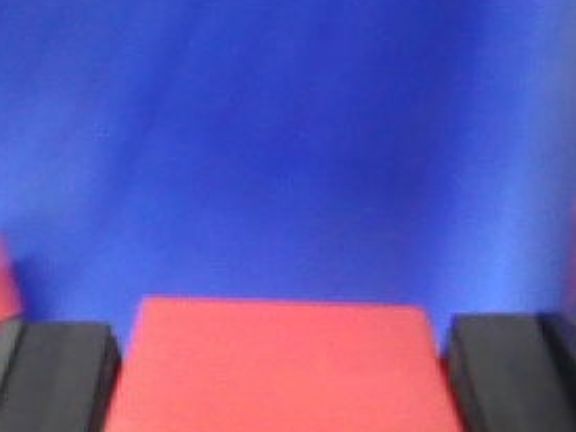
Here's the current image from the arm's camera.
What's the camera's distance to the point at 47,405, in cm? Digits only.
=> 9.8
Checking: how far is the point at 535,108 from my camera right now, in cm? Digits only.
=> 30.5
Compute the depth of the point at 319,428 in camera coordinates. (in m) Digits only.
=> 0.096
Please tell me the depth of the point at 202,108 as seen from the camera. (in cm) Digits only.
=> 48.4
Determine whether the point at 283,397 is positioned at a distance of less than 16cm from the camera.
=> Yep
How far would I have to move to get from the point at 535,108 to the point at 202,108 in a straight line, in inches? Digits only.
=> 8.4
